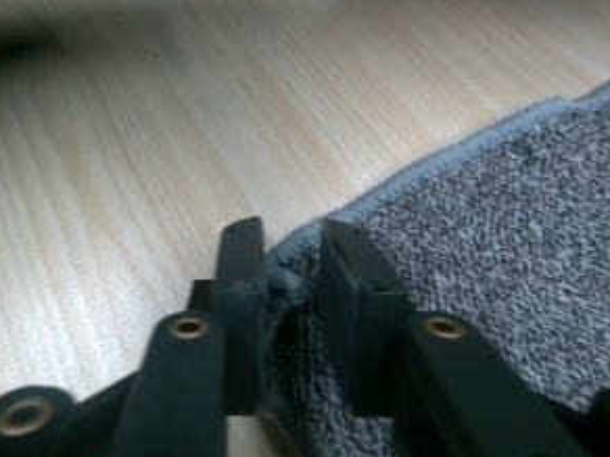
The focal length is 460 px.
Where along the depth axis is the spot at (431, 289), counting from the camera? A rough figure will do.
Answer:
0.12 m
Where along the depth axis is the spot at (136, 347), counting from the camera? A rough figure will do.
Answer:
0.11 m
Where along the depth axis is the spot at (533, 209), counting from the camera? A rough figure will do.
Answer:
0.13 m
